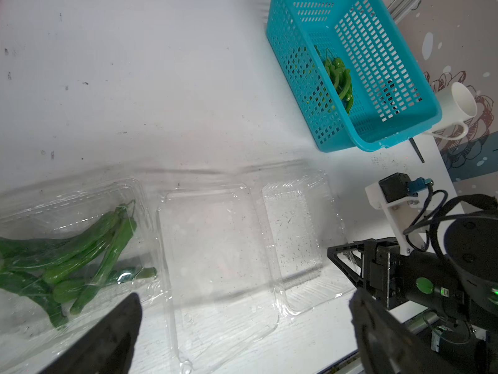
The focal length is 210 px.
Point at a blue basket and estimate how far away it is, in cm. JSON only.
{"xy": [352, 27], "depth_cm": 48.2}
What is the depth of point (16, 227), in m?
0.238
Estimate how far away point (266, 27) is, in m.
0.458
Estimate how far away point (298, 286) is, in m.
0.329
